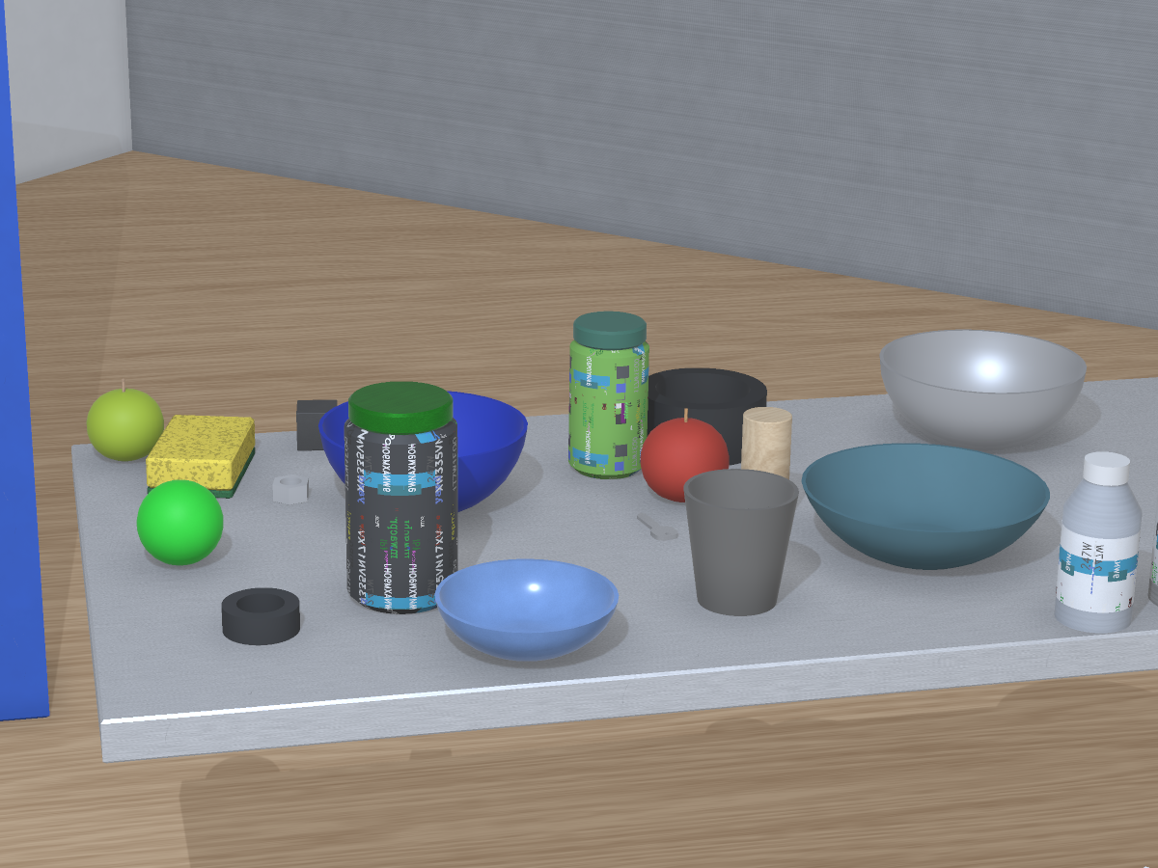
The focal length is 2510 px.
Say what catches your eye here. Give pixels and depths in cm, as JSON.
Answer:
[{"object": "ball", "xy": [179, 522], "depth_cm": 174.5}, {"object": "bowl", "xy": [924, 502], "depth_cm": 188.0}]

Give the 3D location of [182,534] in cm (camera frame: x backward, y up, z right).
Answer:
(-174.6, -7.0, -27.5)

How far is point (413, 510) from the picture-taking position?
1.676 metres

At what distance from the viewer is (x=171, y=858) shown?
2.731 metres

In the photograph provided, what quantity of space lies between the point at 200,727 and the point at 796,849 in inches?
52.15

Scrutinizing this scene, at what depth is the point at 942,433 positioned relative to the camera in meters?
2.001

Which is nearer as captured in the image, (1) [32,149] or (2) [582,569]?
(2) [582,569]

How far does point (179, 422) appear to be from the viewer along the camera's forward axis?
1969mm

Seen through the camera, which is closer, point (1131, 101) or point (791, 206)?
point (1131, 101)

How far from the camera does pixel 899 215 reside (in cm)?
478.4

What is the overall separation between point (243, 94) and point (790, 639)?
405.5 centimetres

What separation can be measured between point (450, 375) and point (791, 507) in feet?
8.581

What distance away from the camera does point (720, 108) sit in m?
4.920

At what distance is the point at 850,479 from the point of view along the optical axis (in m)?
1.875

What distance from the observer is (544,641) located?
5.254 ft

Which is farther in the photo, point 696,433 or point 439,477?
point 696,433

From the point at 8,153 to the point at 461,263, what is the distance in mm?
2156

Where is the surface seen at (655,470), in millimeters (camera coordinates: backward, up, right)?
(-1882, -27, 57)
